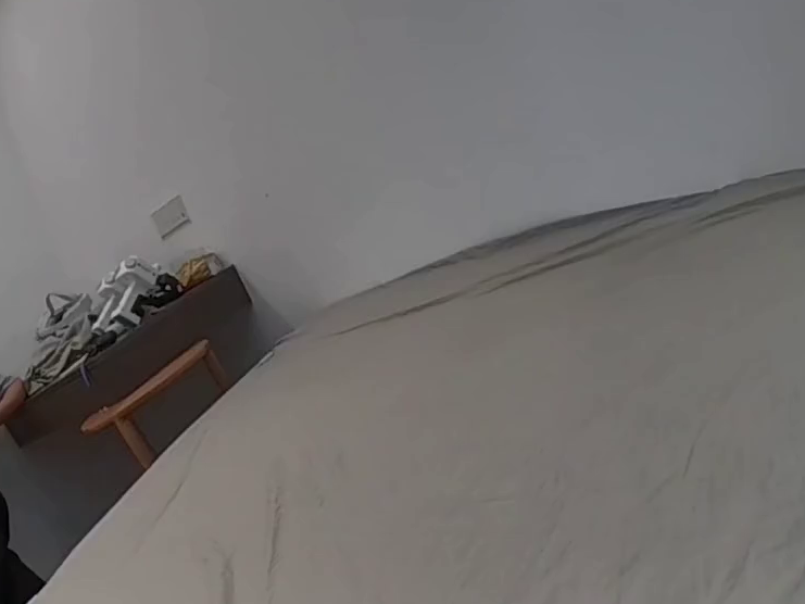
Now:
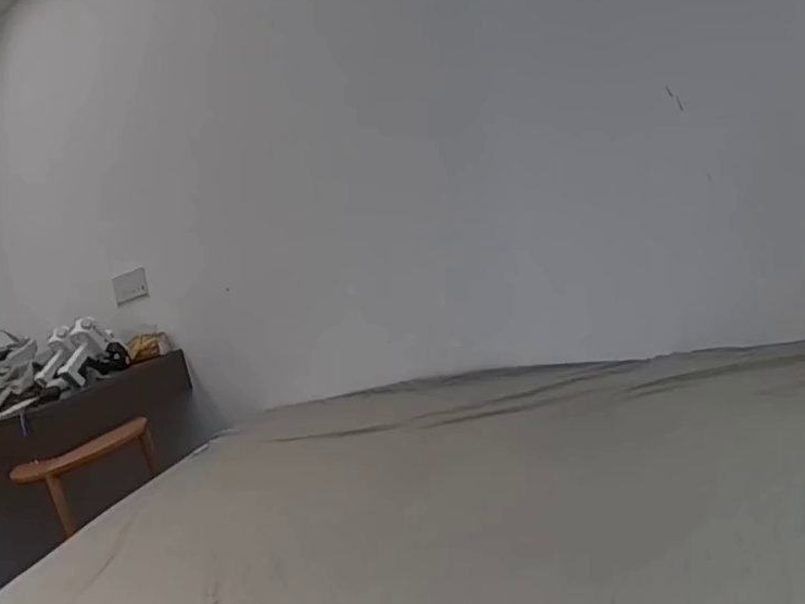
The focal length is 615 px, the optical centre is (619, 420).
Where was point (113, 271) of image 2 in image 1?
[150, 206]
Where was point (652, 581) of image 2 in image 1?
[736, 422]
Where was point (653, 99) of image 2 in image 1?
out of view
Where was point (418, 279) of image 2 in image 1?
[459, 144]
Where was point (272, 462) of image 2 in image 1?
[333, 355]
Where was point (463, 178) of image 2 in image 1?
[487, 31]
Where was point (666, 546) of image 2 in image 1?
[750, 382]
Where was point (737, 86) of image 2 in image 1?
out of view
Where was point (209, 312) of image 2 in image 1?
[252, 222]
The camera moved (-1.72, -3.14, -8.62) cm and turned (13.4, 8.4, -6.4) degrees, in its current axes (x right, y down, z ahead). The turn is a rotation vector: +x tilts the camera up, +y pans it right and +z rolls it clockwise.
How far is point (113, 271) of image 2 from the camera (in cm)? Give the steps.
Same point in image 1: (150, 206)
Lens distortion: too large to triangulate
Depth by eye ≈ 158.2 cm
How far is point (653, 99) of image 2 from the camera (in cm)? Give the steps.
Same point in image 1: out of view, so can't triangulate
Depth by eye ≈ 136.7 cm
